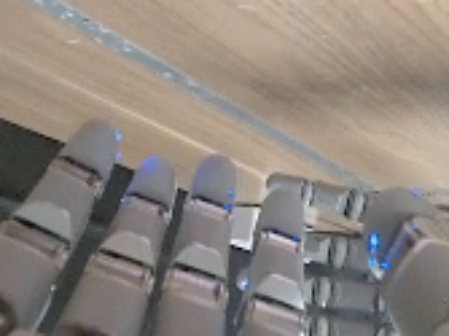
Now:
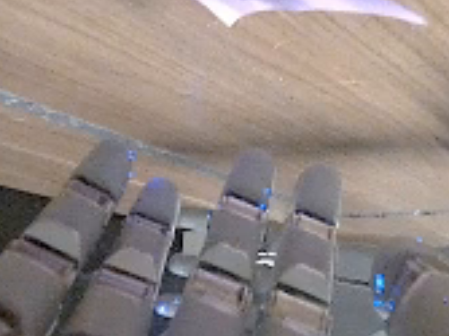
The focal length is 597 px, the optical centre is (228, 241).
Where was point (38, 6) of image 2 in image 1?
out of view
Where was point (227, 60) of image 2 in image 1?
out of view
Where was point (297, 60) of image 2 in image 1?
out of view
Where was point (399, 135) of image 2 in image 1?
out of view
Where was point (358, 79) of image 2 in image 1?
out of view
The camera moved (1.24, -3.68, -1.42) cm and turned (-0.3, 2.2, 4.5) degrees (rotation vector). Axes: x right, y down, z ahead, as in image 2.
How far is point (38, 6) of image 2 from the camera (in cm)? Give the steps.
In image 1: out of view, so can't triangulate
Depth by eye ≈ 23.0 cm
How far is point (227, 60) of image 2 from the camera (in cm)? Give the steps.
In image 1: out of view, so can't triangulate
Depth by eye ≈ 26.4 cm
